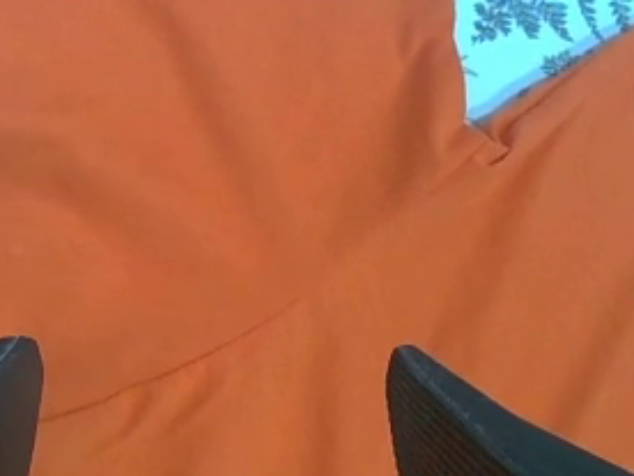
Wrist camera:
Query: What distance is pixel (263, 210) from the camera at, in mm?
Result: Roughly 276 mm.
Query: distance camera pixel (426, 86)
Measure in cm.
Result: I'd estimate 30 cm.
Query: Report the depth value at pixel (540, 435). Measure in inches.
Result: About 4 in from the camera.
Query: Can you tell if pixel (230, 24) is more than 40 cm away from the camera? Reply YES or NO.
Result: NO
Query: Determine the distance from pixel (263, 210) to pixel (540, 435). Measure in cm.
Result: It's about 18 cm.
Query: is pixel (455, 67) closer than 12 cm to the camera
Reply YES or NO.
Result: NO
